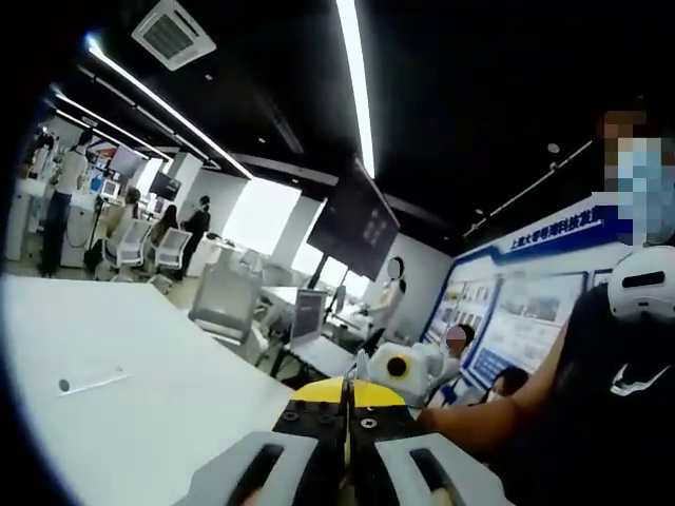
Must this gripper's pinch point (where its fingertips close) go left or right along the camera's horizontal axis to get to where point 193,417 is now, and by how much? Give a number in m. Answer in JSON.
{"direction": "left", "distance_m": 0.378}

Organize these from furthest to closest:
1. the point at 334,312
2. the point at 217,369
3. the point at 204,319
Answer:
the point at 334,312 → the point at 204,319 → the point at 217,369

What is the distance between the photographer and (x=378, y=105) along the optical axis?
1788 millimetres

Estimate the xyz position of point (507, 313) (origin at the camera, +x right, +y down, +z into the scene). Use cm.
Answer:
(150.2, 36.4, 169.9)

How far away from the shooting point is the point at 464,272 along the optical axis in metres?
3.42

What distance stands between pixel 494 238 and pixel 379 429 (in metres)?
3.44

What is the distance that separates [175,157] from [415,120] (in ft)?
19.49

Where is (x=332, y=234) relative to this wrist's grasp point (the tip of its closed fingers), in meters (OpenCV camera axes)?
(-0.054, -0.194, 0.657)

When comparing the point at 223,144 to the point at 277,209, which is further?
the point at 277,209

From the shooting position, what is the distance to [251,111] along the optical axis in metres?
2.42

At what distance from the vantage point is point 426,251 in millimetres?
4538

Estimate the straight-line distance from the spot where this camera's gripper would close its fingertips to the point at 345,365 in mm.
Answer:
887

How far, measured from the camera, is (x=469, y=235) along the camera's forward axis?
12.299 feet

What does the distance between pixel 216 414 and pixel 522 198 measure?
322.4 cm

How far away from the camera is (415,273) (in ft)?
14.70

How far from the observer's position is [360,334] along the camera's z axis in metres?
1.99

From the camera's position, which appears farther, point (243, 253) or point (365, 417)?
point (243, 253)

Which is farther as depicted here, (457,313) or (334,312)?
(457,313)

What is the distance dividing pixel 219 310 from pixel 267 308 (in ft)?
2.94

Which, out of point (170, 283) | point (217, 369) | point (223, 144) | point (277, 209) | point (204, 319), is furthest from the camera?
point (277, 209)

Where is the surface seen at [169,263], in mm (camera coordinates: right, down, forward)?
(-2351, -159, 2230)

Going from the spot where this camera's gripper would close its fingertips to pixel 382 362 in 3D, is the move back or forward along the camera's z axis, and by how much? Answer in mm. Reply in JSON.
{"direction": "forward", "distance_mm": 107}

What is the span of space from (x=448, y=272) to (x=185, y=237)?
4664 mm

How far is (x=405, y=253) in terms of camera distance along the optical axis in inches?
180.51

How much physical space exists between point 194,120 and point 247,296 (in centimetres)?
404.3

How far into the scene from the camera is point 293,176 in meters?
4.47

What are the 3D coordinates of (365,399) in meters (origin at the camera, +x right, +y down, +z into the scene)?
(0.007, 0.051, 0.082)
